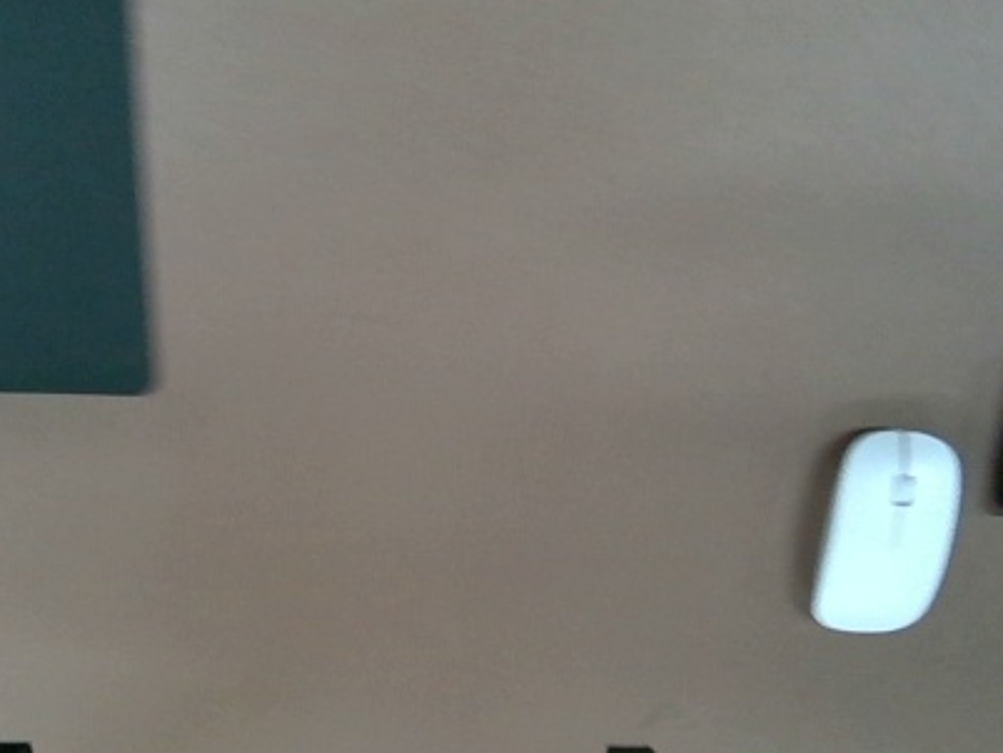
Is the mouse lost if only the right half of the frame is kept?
No.
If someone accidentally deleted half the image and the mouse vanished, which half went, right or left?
Right.
